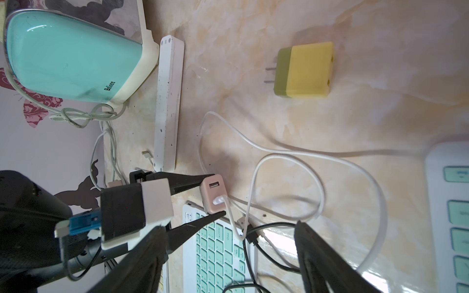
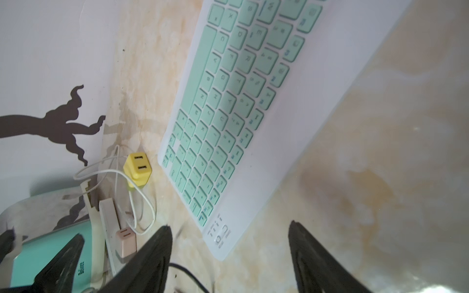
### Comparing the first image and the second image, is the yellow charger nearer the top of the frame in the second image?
no

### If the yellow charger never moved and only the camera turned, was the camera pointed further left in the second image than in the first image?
no

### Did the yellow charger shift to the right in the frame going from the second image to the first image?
yes

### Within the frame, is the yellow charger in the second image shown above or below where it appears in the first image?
below

